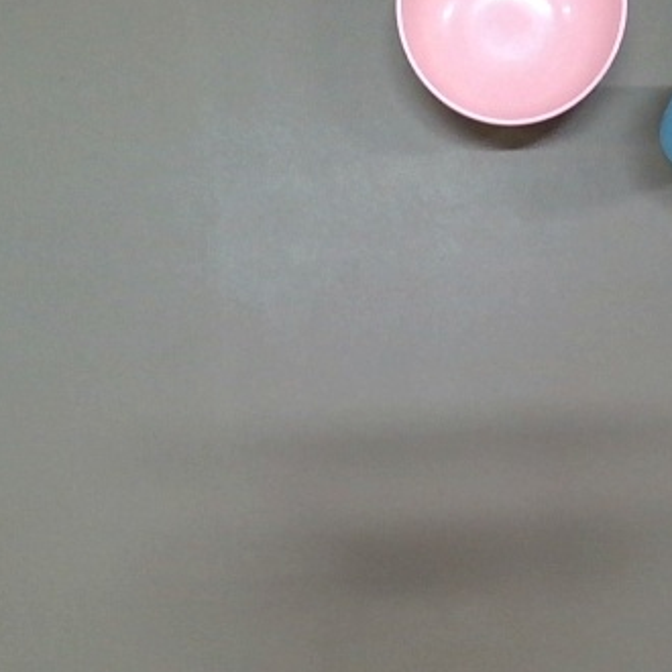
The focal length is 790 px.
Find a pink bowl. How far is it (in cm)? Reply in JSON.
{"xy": [512, 15], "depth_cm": 49.6}
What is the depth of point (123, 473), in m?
0.551
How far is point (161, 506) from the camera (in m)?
0.555
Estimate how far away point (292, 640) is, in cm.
57.1
